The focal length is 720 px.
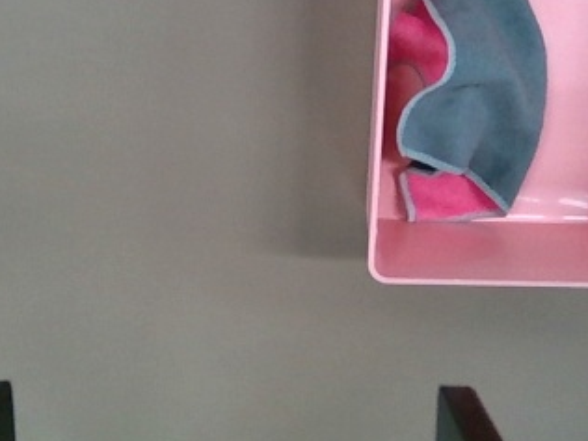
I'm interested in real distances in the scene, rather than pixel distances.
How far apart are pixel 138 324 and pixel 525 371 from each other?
1.100 feet

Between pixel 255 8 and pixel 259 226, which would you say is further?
pixel 259 226

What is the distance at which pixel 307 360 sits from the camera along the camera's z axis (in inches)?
25.04

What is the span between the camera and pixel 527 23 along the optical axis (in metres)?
0.528

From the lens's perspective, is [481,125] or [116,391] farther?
[116,391]

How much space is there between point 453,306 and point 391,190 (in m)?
0.116

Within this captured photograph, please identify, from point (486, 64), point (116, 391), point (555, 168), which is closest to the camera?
point (486, 64)

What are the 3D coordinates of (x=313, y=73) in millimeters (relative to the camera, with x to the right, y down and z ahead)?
(15, -115, 553)

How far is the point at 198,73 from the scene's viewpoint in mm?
550

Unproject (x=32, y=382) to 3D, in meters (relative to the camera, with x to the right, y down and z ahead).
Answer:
(-0.228, 0.140, 0.639)

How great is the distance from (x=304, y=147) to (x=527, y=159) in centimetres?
17.4

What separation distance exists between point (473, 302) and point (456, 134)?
0.156 m

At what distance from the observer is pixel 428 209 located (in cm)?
58.0

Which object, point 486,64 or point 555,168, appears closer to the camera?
point 486,64

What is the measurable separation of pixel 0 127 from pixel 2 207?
0.221ft

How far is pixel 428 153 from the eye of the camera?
542 mm

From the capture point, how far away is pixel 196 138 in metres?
0.568

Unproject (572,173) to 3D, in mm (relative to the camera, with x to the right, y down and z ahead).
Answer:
(225, -39, 586)

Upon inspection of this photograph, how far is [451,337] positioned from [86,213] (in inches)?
12.75

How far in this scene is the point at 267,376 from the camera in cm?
64.1

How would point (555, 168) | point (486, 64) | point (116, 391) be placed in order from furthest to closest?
point (116, 391) → point (555, 168) → point (486, 64)

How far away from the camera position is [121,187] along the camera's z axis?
0.580 metres

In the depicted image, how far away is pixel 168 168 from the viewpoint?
0.575 metres
